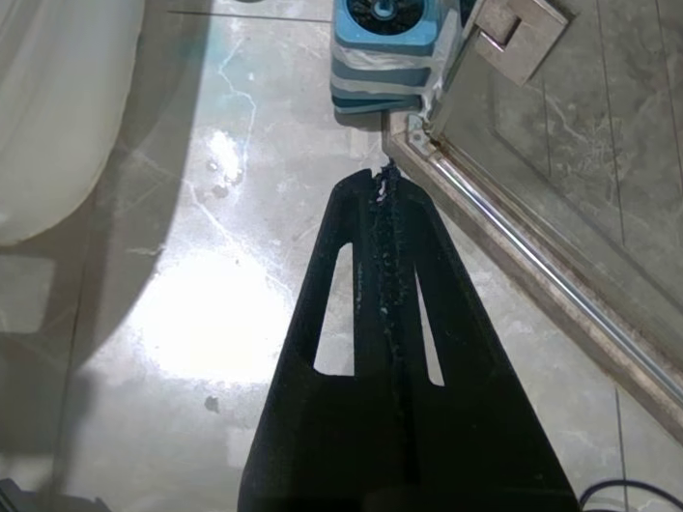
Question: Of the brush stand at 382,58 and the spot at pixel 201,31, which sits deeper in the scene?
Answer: The spot at pixel 201,31

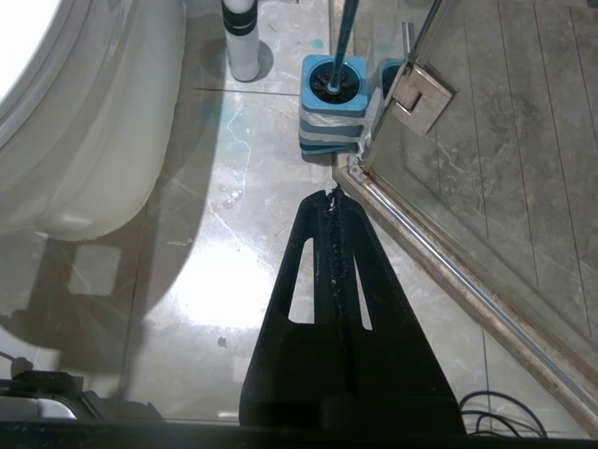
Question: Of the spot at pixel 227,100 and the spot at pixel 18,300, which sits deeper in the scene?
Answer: The spot at pixel 227,100

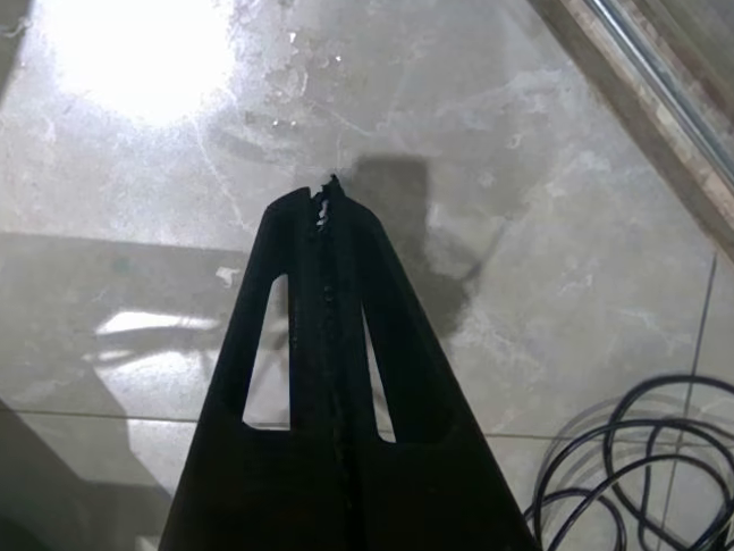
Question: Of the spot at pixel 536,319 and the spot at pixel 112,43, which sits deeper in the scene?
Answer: The spot at pixel 536,319

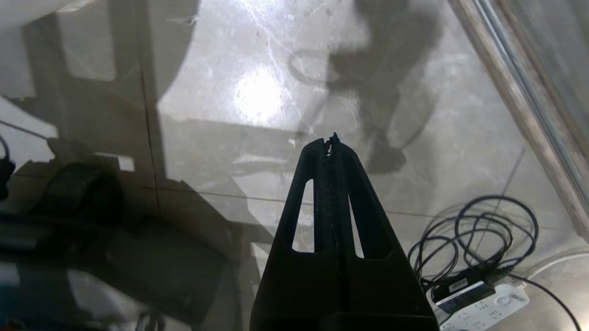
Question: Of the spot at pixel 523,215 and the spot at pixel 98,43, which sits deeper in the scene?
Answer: The spot at pixel 523,215

